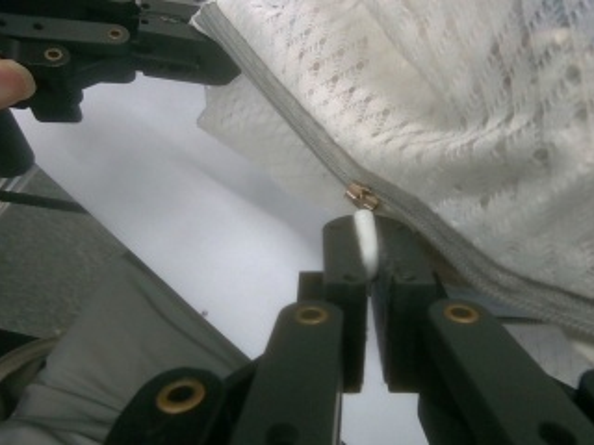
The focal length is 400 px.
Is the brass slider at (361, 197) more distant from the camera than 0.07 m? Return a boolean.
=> True
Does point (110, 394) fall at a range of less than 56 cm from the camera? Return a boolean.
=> True
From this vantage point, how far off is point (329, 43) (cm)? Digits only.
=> 12.4
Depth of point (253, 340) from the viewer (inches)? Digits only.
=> 7.8
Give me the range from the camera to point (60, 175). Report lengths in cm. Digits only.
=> 26.8
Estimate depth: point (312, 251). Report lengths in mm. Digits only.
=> 203
